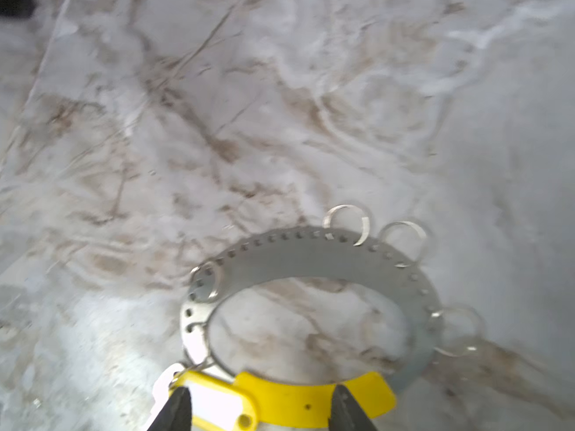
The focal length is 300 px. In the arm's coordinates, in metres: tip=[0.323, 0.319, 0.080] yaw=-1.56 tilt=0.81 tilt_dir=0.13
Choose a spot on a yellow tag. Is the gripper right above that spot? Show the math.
Yellow tag: at (224, 410)
Going straight down, the gripper lands at: (271, 378)
Error right in the picture ≈ -0.024 m
Error up in the picture ≈ -0.014 m
Picture right, in the arm's axes = (cos(yaw), sin(yaw)) = (cos(-1.56), sin(-1.56)) = (0.011, -1.000)
Picture up, in the arm's axes = (-sin(yaw), cos(yaw)) = (1.000, 0.011)
Move = error right * picture right + error up * picture up = -0.024 * (0.011, -1.000) + (-0.014) * (1.000, 0.011) = (-0.014, 0.024) m
Target = tip + move = (0.323, 0.319) + (-0.014, 0.024) = (0.309, 0.343) m
Length of the move = sqrt((-0.014)^2 + 0.024^2) = 0.028 m
Lined up (within 0.02 m)? 0.028 >= 0.02, so no
